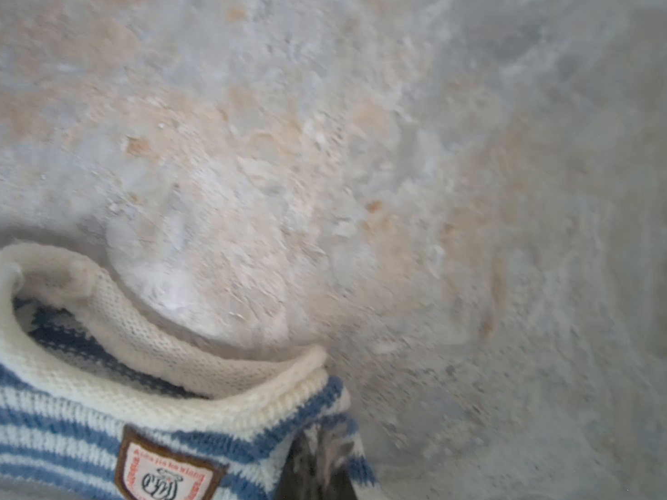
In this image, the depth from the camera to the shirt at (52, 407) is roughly 0.084 m.
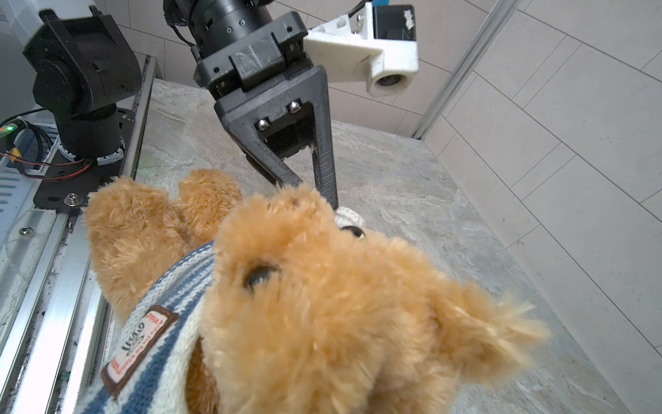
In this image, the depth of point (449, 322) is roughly 0.085 m.
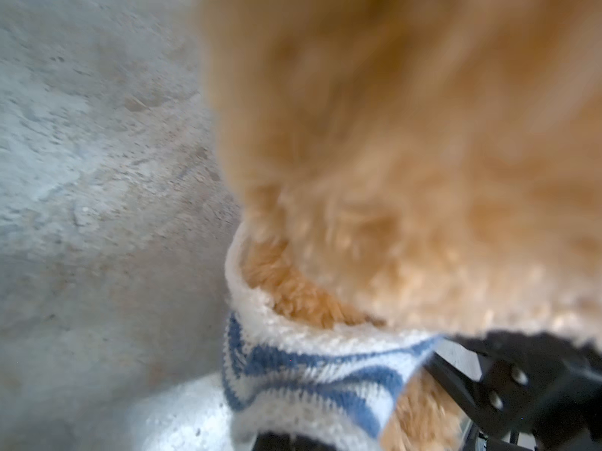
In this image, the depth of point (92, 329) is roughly 0.090 m.
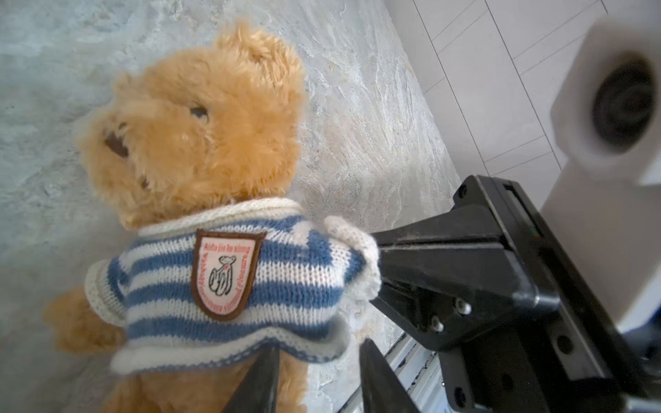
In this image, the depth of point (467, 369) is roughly 0.106 m.
